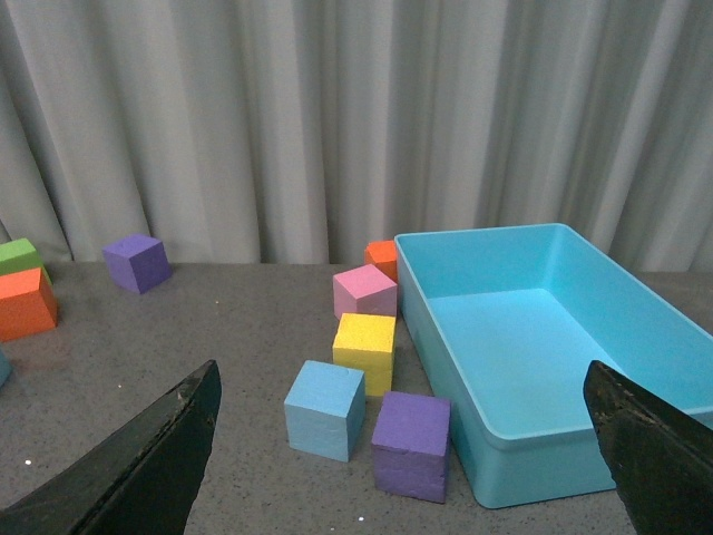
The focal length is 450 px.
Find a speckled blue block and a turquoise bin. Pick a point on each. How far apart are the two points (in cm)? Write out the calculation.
Speckled blue block: at (325, 401), depth ≈ 38.4 cm
Turquoise bin: at (510, 309), depth ≈ 59.8 cm
Offset across the image ≈ 24.3 cm
Depth offset = 59.8 - 38.4 = 21.4 cm
Distance = √(offset across the image² + depth offset²) = √(24.3² + 21.4²) = 32.4 cm
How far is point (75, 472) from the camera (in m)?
0.066
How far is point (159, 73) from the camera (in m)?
0.577
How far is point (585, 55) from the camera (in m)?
0.559
